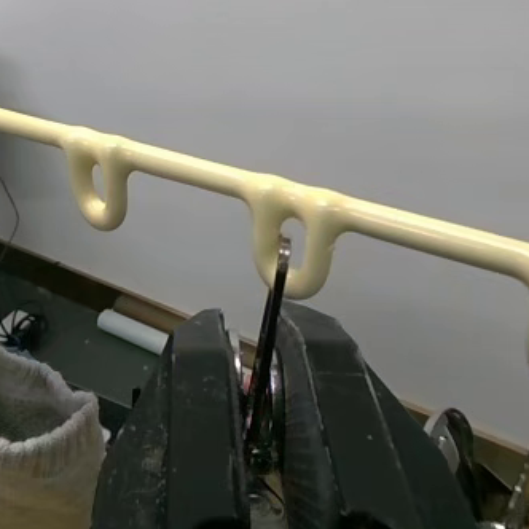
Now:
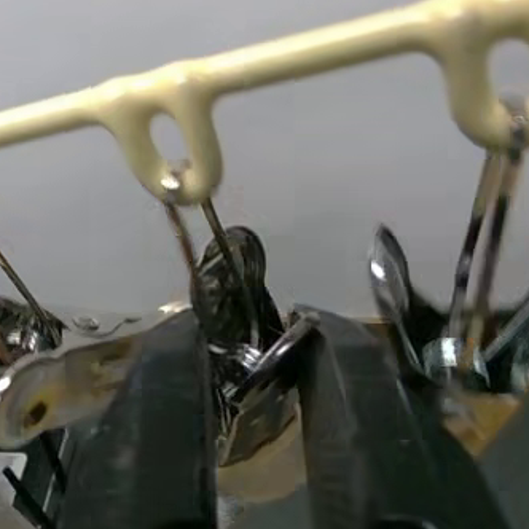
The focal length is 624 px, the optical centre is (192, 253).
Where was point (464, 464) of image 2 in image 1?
on the gripper
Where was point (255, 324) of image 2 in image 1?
moved
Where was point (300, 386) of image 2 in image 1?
on the gripper
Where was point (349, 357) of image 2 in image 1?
on the gripper
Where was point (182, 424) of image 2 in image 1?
on the gripper
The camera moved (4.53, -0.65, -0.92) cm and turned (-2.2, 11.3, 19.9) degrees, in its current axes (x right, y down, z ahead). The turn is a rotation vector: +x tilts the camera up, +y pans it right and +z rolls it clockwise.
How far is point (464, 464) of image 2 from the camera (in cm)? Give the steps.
Same point in image 1: it moves with the camera, so can't triangulate
Depth by eye ≈ 6.6 cm
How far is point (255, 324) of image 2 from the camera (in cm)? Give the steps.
Same point in image 1: it moved, so can't triangulate
Depth by eye ≈ 10.9 cm
